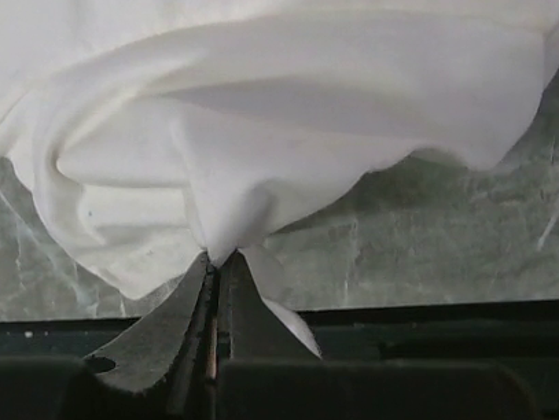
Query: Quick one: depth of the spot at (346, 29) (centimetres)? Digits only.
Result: 16.5
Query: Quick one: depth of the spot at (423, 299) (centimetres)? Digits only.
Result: 22.6
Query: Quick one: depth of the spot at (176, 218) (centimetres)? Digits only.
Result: 20.4
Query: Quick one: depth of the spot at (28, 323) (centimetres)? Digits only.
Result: 29.8
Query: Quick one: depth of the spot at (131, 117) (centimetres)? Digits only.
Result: 18.7
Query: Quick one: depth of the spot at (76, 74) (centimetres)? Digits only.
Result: 19.9
